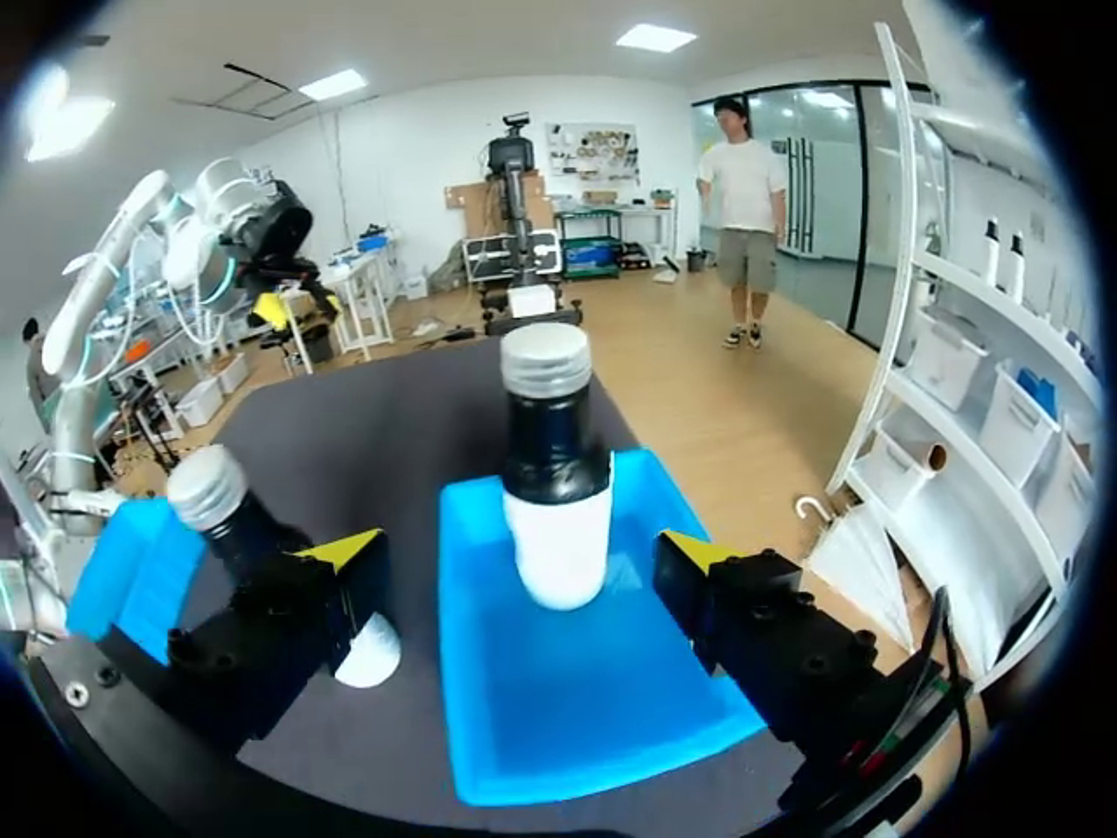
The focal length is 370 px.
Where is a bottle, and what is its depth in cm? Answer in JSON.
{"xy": [555, 475], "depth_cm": 17.6}
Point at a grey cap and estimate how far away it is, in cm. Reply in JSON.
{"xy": [545, 357], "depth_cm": 15.1}
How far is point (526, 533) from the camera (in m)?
0.201
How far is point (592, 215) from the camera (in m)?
3.639
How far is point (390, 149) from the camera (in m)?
3.058
